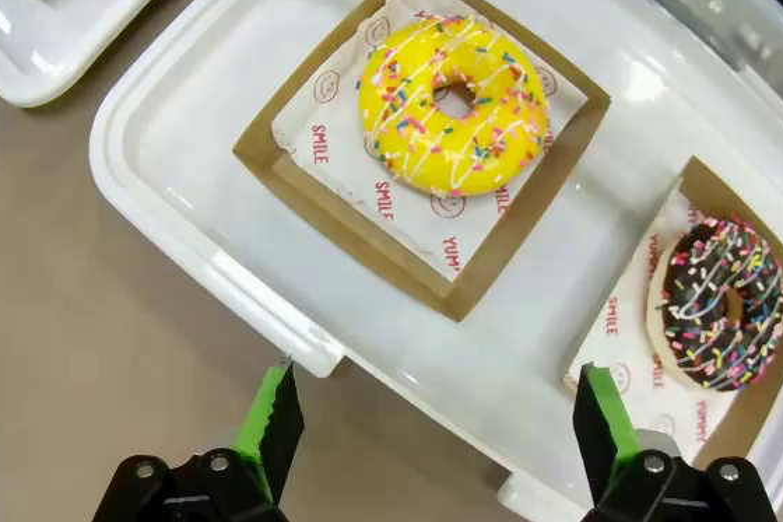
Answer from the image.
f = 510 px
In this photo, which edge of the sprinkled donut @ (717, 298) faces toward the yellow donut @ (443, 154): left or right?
left
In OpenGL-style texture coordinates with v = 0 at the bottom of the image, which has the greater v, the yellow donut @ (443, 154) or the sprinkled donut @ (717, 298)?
the yellow donut
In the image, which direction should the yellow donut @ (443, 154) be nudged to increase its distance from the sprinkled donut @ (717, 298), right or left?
left
